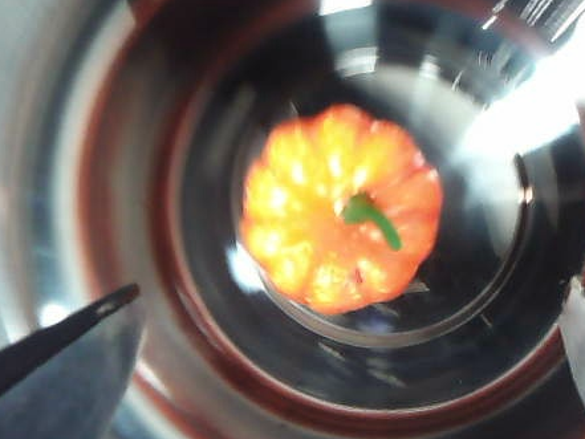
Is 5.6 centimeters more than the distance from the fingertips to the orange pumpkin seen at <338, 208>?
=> No.
